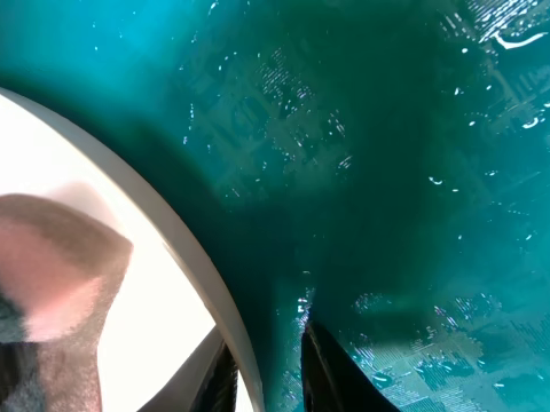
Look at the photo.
Relative to the end effector, the tray located at (152, 315) falls on the left.
In the gripper's forward direction, the gap from the tips to the tray located at (152, 315) measures 1.0 centimetres.
